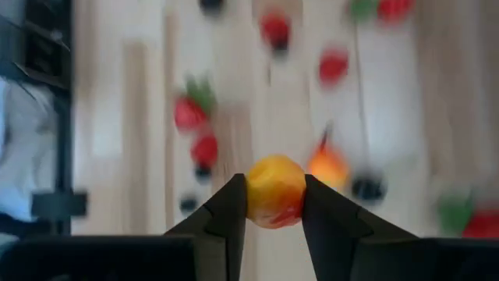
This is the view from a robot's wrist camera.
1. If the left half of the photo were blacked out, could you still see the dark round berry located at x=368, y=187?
yes
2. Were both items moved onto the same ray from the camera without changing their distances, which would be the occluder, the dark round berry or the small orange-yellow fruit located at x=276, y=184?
the small orange-yellow fruit
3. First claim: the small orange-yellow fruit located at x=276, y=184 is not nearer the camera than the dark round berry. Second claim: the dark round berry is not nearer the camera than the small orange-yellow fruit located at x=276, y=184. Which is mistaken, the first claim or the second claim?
the first claim
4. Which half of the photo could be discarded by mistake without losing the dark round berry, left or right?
left
